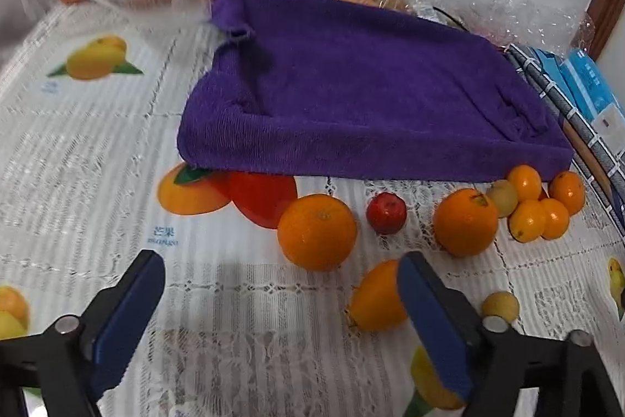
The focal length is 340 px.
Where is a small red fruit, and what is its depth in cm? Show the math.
Pixel: (386, 213)
Endpoints: (372, 228), (401, 198)
Span in the image = √((401 - 372)² + (228 - 198)²) = 42 px
Physical span ≈ 2.5 cm
Distance = focal length · physical span / span in the image = 340 · 2.5 / 42 = 20.2 cm
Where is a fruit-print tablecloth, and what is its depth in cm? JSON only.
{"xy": [67, 179], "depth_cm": 18.0}
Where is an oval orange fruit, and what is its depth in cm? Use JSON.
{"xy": [378, 302], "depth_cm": 14.2}
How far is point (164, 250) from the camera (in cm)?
16.6
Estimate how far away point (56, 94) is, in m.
0.224
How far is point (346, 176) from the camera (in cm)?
21.4
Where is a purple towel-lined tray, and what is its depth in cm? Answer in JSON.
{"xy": [369, 102], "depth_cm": 27.1}
